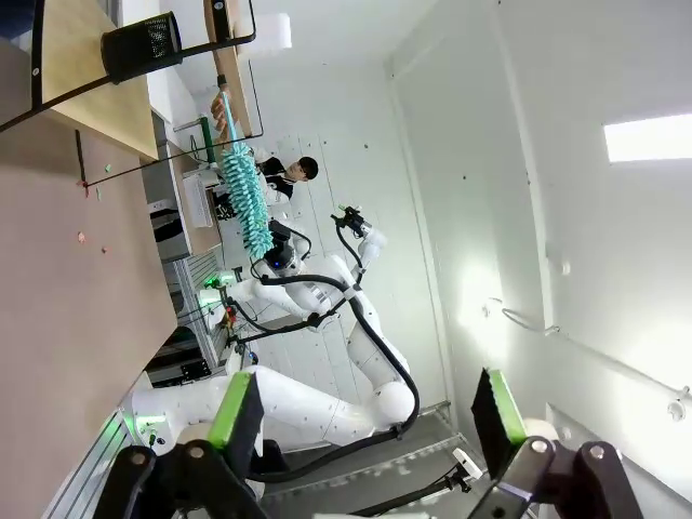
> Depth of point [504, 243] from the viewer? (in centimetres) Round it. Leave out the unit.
246
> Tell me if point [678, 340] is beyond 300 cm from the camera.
Nope.
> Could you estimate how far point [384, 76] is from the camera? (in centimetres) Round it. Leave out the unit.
345
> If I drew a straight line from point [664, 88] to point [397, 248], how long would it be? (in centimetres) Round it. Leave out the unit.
280
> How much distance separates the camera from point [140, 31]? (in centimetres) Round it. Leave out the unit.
38
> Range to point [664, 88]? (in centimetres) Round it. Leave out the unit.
104
